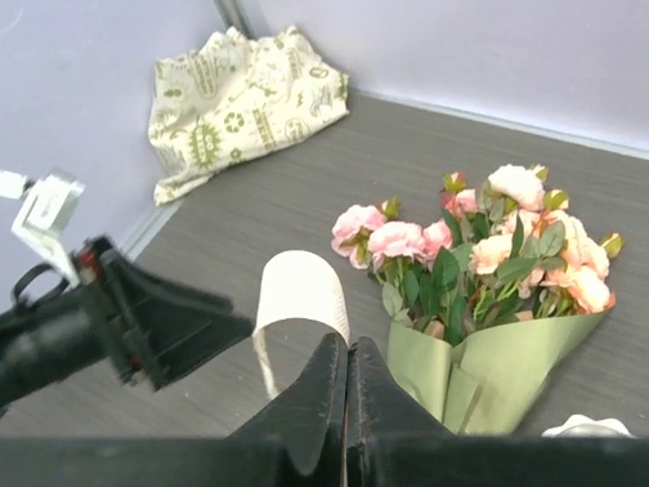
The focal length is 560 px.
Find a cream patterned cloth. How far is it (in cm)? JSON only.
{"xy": [251, 94], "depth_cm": 83.3}
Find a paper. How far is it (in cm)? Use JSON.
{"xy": [300, 281], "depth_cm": 15.8}
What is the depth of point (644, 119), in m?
0.690
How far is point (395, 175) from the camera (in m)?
0.786
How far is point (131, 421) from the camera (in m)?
0.673
